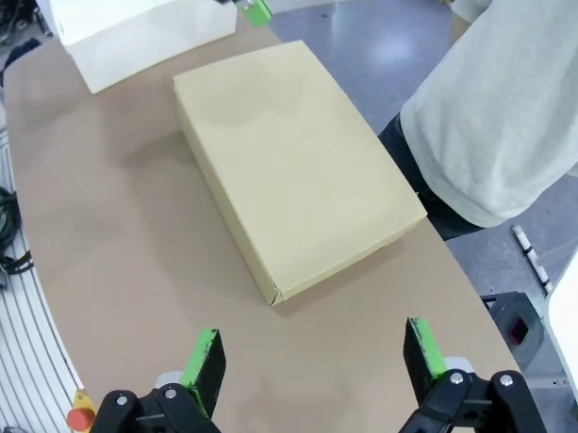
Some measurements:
What depth would a depth sensor at the camera report for the box at [292, 168]?
Options: 26.6 centimetres | 40.9 centimetres
40.9 centimetres
distance from the surface at [546, 244] to the box at [292, 168]?
Options: 425.4 centimetres | 194.5 centimetres
194.5 centimetres
Checking: how far is the surface at [546, 244] from my camera right now?
Options: 346.0 centimetres | 161.0 centimetres
161.0 centimetres
Tell me the distance between the camera and the surface at [445, 324].
Options: 31.9 centimetres | 48.2 centimetres
48.2 centimetres
What is the depth value of the surface at [371, 31]?
Options: 126.0 centimetres | 223.1 centimetres
223.1 centimetres
i need the depth for the surface at [36, 318]
Options: 88.2 centimetres | 29.1 centimetres | 50.7 centimetres | 153.6 centimetres
50.7 centimetres
What distance separates the surface at [408, 259] from the camera?
Options: 51.5 centimetres | 30.6 centimetres
51.5 centimetres
